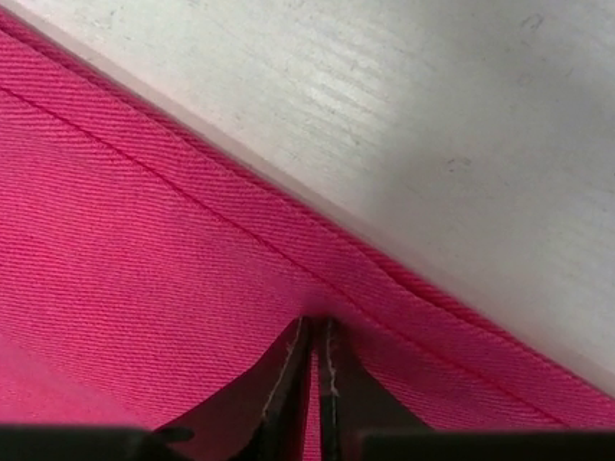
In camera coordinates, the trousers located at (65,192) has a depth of 14.7 centimeters.
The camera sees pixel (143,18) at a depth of 12.5 centimeters.
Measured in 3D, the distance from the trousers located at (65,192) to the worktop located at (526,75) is 11.2 centimeters.
